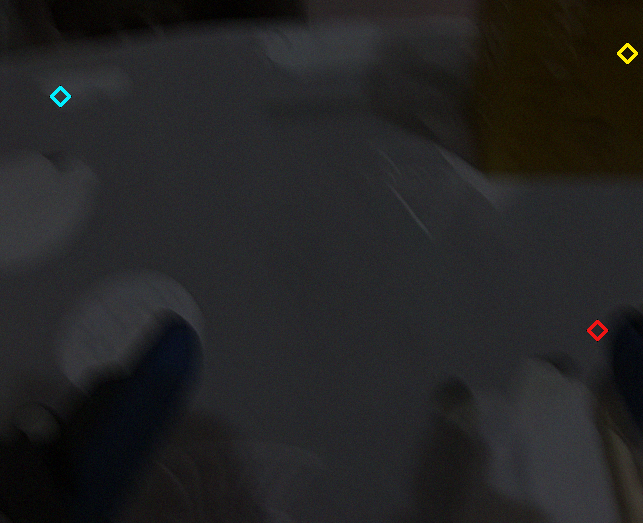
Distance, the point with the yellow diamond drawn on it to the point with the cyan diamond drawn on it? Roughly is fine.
357 mm
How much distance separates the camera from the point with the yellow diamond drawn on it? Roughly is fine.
176 mm
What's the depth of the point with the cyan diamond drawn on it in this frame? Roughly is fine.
317 mm
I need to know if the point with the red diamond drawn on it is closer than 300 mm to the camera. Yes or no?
Yes
